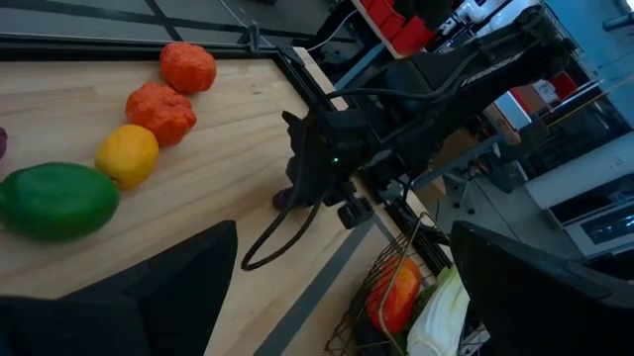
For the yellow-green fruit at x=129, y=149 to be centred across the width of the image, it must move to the right.
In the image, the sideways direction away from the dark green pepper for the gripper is right.
